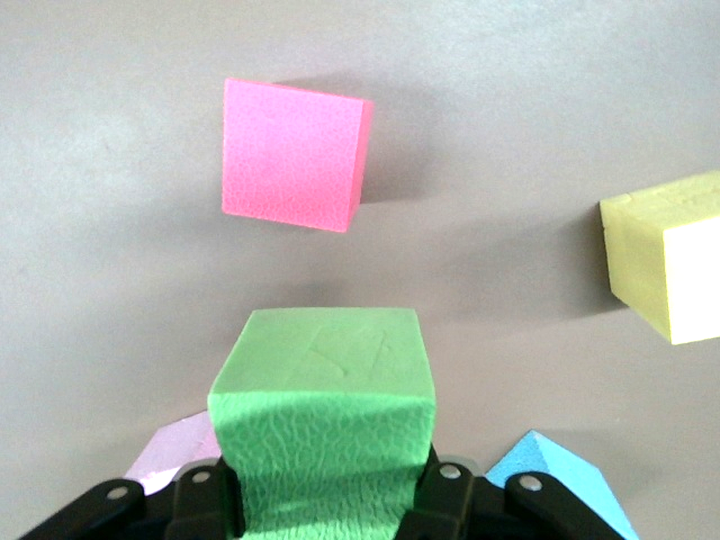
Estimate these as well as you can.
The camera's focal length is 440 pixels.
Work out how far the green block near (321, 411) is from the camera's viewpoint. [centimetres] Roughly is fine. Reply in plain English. Estimated at 11 centimetres.
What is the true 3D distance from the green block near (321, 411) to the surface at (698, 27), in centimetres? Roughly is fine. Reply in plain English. I get 25 centimetres.
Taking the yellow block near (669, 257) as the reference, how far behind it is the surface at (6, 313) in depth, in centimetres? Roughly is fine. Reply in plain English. It's 11 centimetres deeper.
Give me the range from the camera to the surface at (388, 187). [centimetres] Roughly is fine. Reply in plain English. Depth: 25 centimetres.
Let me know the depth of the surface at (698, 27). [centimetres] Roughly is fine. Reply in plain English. Roughly 21 centimetres.
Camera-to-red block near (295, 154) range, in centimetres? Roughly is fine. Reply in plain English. Roughly 19 centimetres.
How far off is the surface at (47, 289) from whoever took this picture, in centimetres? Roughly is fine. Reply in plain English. Close to 30 centimetres.
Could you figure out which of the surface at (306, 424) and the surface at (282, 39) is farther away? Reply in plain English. The surface at (282, 39), by depth.
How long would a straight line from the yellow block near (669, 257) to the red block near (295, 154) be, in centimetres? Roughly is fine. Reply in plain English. Roughly 17 centimetres.
